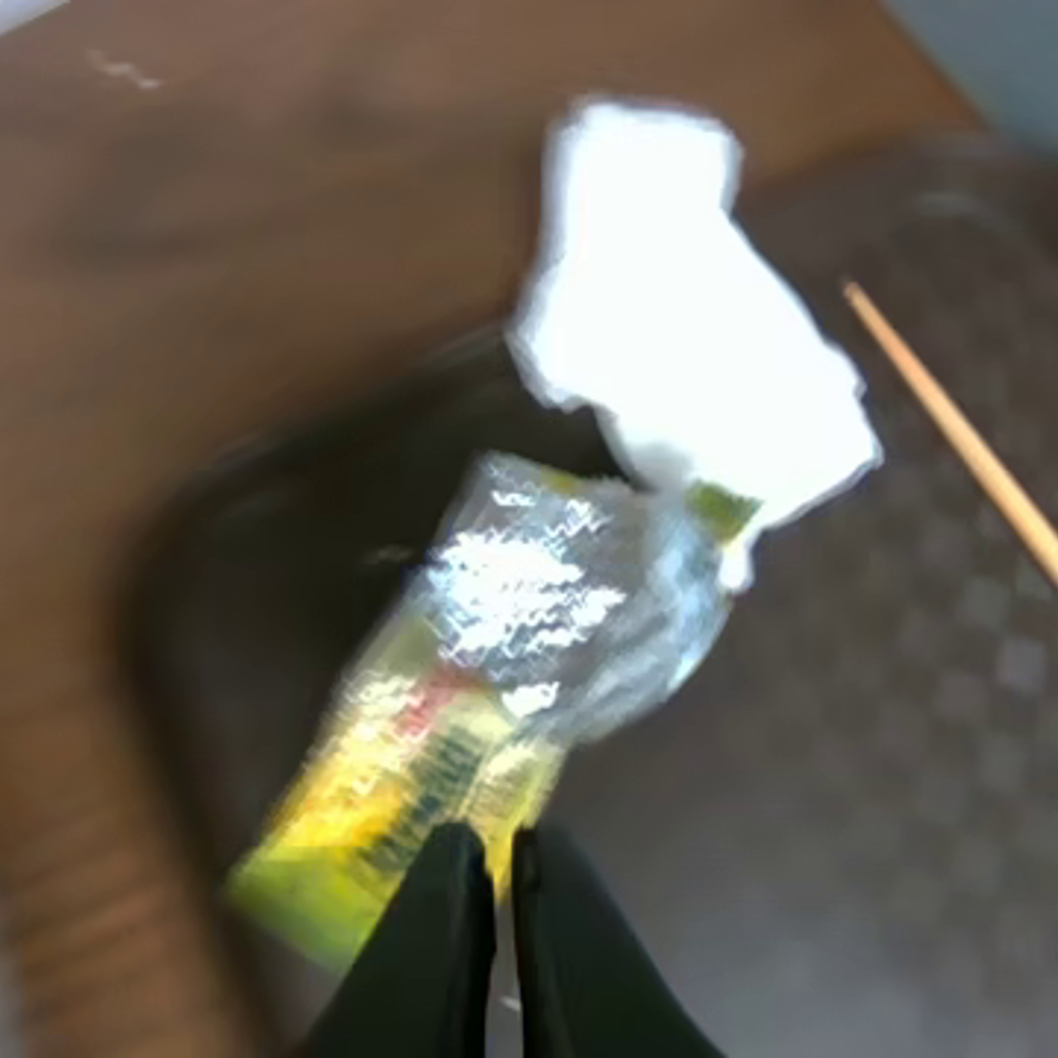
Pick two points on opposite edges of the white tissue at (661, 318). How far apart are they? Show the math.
Physical span ≈ 12.3 cm
Opposite edges: (561, 125), (768, 524)
Apparent span = √((768 - 561)² + (524 - 125)²) = 449 px
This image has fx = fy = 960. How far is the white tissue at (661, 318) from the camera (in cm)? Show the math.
Depth = focal length · physical span / apparent span = 960 · 12.3 / 449 = 26.3 cm
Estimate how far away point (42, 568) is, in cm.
27.0
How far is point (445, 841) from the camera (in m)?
0.085
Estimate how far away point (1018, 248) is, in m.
0.272
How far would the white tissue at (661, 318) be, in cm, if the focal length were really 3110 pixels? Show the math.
Depth = focal length · physical span / apparent span = 3110 · 12.3 / 449 = 85.2 cm
